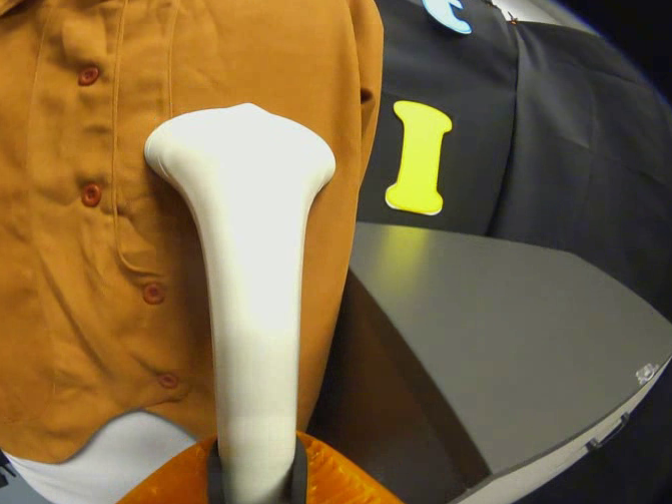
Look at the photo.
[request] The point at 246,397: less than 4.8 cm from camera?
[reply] No.
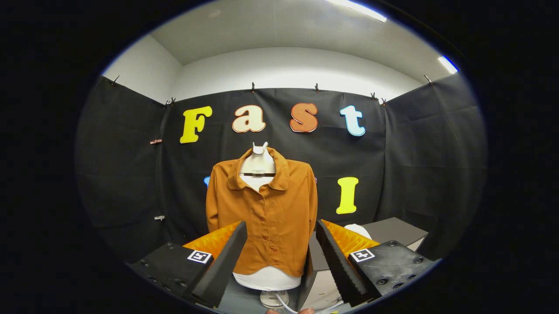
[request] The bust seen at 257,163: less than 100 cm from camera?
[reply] Yes.
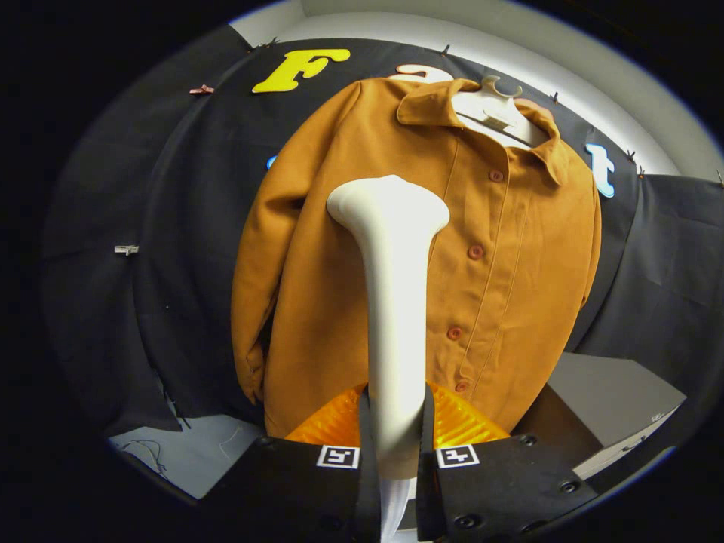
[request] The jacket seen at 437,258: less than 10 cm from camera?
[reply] No.
